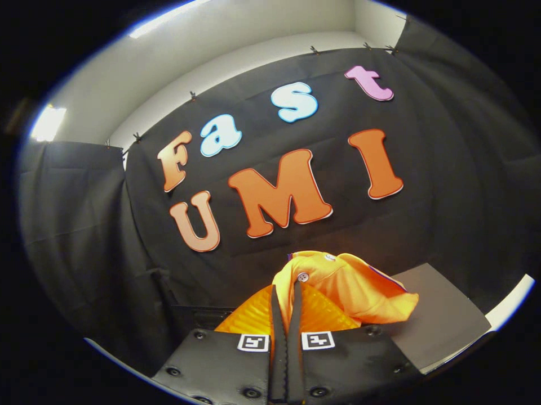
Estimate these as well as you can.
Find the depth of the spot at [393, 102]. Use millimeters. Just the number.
568

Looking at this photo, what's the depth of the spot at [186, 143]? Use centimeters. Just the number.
90.4

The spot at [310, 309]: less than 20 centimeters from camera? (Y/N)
Y.

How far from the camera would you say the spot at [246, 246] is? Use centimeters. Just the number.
76.2

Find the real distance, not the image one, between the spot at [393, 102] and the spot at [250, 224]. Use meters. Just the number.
0.901

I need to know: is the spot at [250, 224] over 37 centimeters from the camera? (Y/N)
Y.

